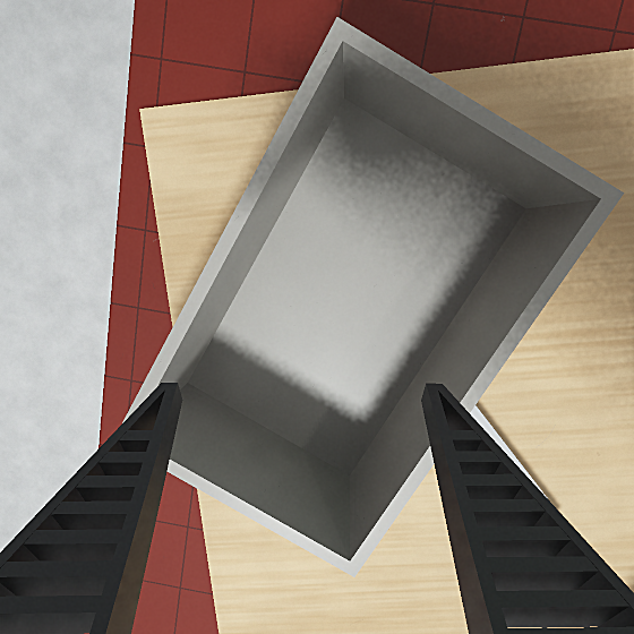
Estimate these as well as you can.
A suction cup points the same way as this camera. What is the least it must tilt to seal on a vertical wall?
Around 79°.

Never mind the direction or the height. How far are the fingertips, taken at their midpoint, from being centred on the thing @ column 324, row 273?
Around 1.1 cm.

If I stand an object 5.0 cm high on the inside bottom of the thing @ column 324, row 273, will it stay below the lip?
Yes.

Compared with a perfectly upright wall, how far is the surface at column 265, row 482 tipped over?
Around 0°.

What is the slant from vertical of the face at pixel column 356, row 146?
Around 90°.

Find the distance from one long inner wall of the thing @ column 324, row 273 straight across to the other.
Around 11.8 cm.

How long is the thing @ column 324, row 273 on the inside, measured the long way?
Around 19.1 cm.

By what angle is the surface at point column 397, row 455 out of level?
Around 90°.

